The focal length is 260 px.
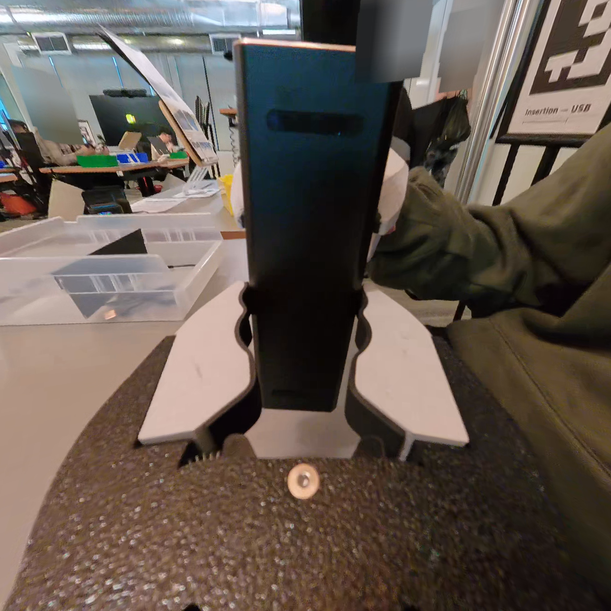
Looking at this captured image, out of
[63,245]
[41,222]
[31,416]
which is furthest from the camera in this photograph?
[63,245]

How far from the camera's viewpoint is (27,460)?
0.202 m

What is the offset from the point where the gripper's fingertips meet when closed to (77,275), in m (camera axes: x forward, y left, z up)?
(0.163, 0.272, 0.025)

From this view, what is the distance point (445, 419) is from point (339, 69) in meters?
0.098

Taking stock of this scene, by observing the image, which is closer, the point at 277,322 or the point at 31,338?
the point at 277,322

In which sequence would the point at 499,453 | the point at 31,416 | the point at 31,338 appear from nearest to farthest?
the point at 499,453 → the point at 31,416 → the point at 31,338

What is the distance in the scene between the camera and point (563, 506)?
6.85 inches

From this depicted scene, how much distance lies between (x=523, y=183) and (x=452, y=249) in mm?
2667

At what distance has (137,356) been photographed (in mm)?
300

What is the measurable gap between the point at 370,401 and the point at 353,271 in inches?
2.18

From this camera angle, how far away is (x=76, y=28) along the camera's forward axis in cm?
456.2

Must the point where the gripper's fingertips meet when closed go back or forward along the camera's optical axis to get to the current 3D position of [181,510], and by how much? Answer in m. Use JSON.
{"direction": "back", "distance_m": 0.098}

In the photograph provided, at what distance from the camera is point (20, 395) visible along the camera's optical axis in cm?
25.5

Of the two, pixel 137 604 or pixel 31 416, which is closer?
pixel 137 604

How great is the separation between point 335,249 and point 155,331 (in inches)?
12.65

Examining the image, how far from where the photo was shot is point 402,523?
44mm

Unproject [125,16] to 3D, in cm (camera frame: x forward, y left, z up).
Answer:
(429.2, 300.8, 484.6)

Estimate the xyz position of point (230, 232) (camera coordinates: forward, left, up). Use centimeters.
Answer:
(67.7, 19.9, 19.3)

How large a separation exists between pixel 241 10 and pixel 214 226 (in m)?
6.097

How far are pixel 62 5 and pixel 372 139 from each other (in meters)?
7.197

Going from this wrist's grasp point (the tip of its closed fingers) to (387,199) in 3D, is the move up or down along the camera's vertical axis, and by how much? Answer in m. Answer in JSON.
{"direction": "up", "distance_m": 0.035}

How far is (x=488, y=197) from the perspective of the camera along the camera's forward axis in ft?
9.909

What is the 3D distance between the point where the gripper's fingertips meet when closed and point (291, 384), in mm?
55

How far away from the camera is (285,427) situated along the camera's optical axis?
0.726ft

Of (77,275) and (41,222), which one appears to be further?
(41,222)

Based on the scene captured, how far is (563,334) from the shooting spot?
0.769 feet

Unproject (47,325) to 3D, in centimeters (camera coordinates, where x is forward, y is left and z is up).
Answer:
(35.7, 35.9, -2.7)
